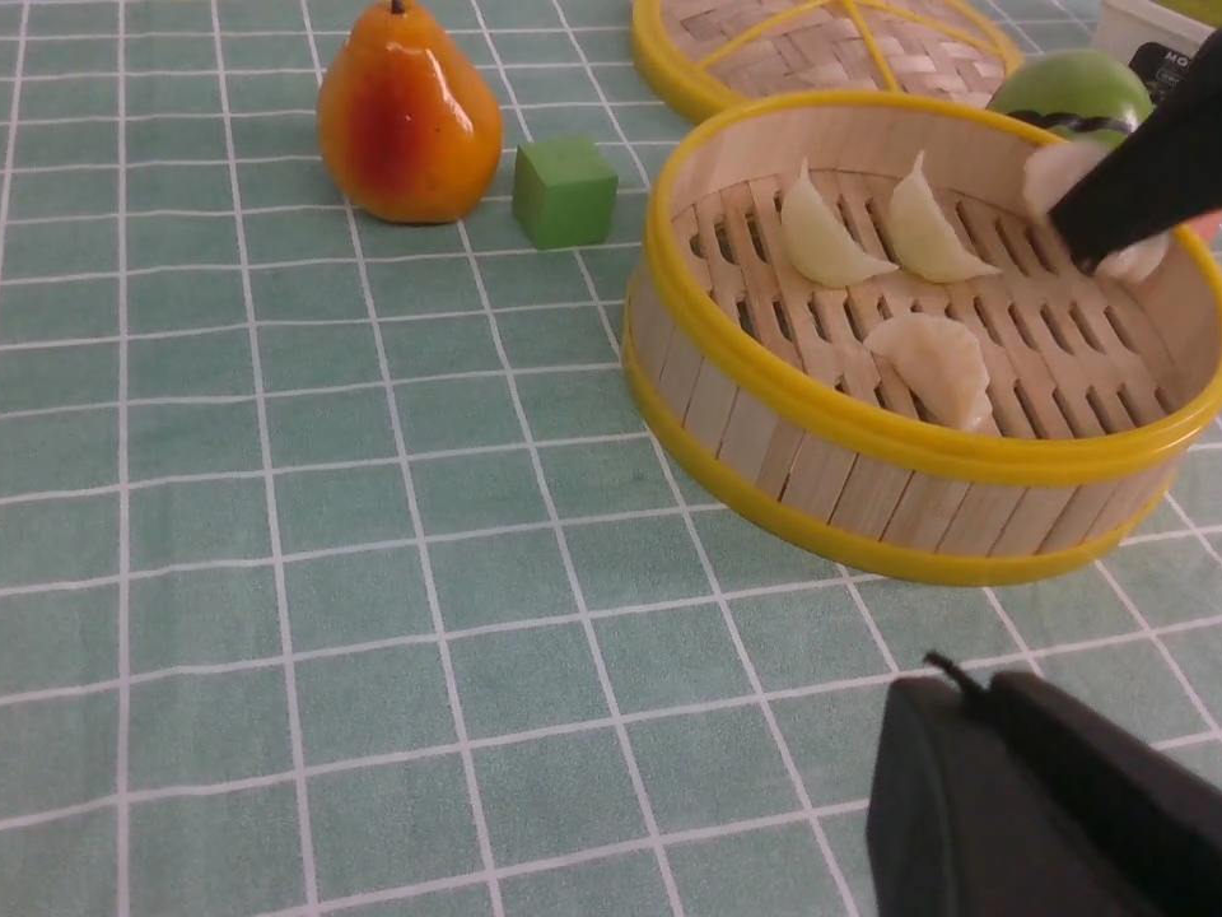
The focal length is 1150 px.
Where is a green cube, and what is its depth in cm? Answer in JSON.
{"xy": [564, 189], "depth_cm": 49.1}
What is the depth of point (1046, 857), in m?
0.09
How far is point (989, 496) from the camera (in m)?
0.37
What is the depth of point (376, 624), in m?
0.36
